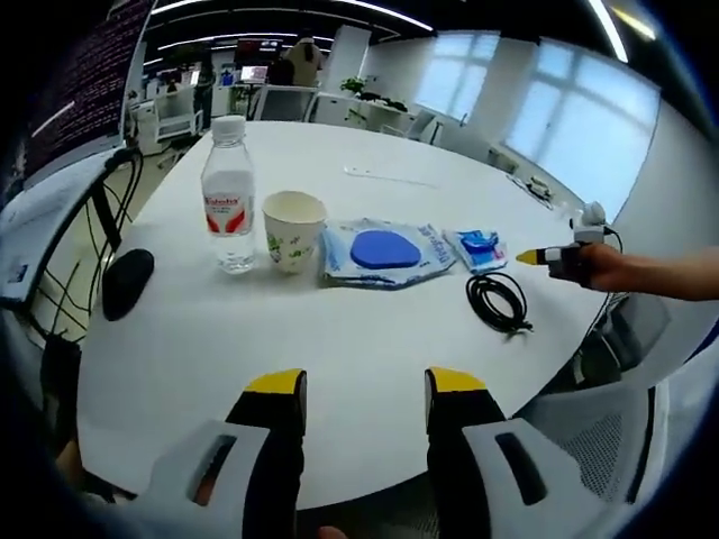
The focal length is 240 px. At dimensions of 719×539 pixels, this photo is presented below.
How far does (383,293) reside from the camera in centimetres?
29.2

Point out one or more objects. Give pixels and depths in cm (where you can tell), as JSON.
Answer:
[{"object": "white round table", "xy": [371, 348], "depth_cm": 23.3}, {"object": "paper cup", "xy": [294, 230], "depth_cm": 22.5}, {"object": "clear water bottle", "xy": [228, 197]}, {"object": "small blue snack packet", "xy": [478, 249], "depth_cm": 40.1}, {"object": "monitor", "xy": [79, 90]}, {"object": "blue wipes pack", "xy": [385, 249], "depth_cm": 33.5}]

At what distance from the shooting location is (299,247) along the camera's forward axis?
24.6 cm

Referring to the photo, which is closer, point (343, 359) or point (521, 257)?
point (343, 359)

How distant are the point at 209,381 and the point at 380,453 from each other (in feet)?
0.53

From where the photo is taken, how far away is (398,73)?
383.9cm

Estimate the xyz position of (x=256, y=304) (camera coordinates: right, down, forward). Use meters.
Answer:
(-0.118, 0.040, 0.233)

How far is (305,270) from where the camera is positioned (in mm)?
286

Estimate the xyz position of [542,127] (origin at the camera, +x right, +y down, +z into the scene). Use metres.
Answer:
(2.003, -1.605, 1.793)

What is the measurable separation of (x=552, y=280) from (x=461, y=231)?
0.937ft

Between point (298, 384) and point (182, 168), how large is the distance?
23.19 inches

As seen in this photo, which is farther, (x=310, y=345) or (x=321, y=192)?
(x=321, y=192)

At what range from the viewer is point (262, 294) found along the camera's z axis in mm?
243

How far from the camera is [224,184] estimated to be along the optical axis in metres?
0.17

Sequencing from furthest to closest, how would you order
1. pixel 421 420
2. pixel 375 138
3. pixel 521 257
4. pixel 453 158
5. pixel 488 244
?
pixel 453 158 → pixel 375 138 → pixel 488 244 → pixel 521 257 → pixel 421 420

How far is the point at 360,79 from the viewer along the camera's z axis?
2937mm

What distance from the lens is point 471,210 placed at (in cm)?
59.1

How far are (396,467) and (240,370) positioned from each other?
16.2 cm
